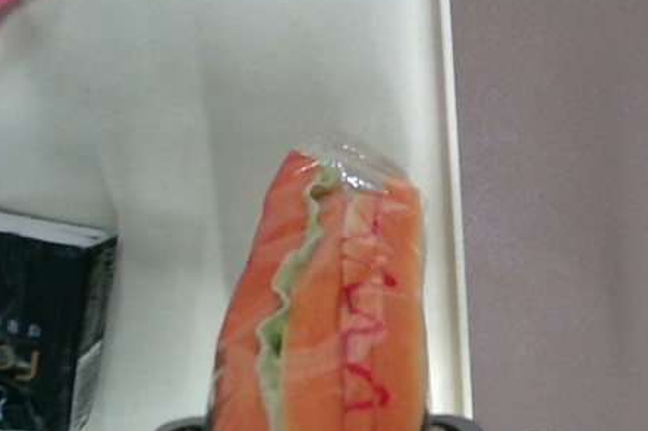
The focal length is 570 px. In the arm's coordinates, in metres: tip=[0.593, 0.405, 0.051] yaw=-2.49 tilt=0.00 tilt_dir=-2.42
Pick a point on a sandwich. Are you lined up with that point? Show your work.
Sandwich: at (324, 345)
Spot straight below the gripper: (339, 314)
Gap right in the picture ≈ 0.003 m
Gap up in the picture ≈ 0.028 m, ignoring height (the point only appears below the landing spot because of the viewpoint)
Picture right, in the arm's axes = (cos(yaw), sin(yaw)) = (cos(-2.49), sin(-2.49)) = (-0.795, -0.606)
Picture up, in the arm's axes = (-sin(yaw), cos(yaw)) = (0.606, -0.795)
Move = gap right × picture right + gap up × picture up = 0.003 × (-0.795, -0.606) + 0.028 × (0.606, -0.795) = (0.015, -0.024) m
Target = tip + move = (0.593, 0.405) + (0.015, -0.024) = (0.608, 0.381) m
Length of the move = √(0.015² + (-0.024)²) = 0.028 m
Lined up (within 0.02 m)? 0.028 ≥ 0.02, so no
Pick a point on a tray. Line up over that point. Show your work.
Tray: at (258, 15)
Spot straight below the gripper: (339, 314)
Gap right in the picture ≈ -0.025 m
Gap up in the picture ≈ 0.109 m
Picture right, in the arm's axes = (cos(yaw), sin(yaw)) = (cos(-2.49), sin(-2.49)) = (-0.795, -0.606)
Picture up, in the arm's axes = (-sin(yaw), cos(yaw)) = (0.606, -0.795)
Move = gap right × picture right + gap up × picture up = -0.025 × (-0.795, -0.606) + 0.109 × (0.606, -0.795) = (0.086, -0.072) m
Target = tip + move = (0.593, 0.405) + (0.086, -0.072) = (0.679, 0.333) m
Length of the move = √(0.086² + (-0.072)²) = 0.112 m
Already lined up (within 0.02 m)? 0.112 ≥ 0.02, so no
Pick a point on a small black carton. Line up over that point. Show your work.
Small black carton: at (9, 330)
Spot straight below the gripper: (339, 314)
Gap right in the picture ≈ -0.105 m
Gap up in the picture ≈ 0.008 m, ignoring height (the point only appears below the landing spot because of the viewpoint)
Picture right, in the arm's axes = (cos(yaw), sin(yaw)) = (cos(-2.49), sin(-2.49)) = (-0.795, -0.606)
Picture up, in the arm's axes = (-sin(yaw), cos(yaw)) = (0.606, -0.795)
Move = gap right × picture right + gap up × picture up = -0.105 × (-0.795, -0.606) + 0.008 × (0.606, -0.795) = (0.088, 0.057) m
Target = tip + move = (0.593, 0.405) + (0.088, 0.057) = (0.681, 0.462) m
Length of the move = √(0.088² + 0.057²) = 0.105 m
Already lined up (within 0.02 m)? 0.105 ≥ 0.02, so no
